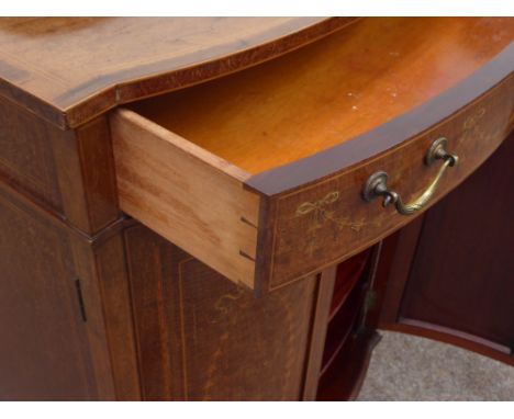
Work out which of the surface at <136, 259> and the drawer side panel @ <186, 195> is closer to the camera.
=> Pretty sure it's the drawer side panel @ <186, 195>.
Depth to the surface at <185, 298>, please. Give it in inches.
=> 53.4 inches from the camera.
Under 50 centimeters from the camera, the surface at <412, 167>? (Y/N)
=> N.
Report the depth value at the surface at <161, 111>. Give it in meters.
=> I'd say 1.246 meters.
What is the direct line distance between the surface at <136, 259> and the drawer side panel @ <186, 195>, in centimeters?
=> ~19.4 centimeters
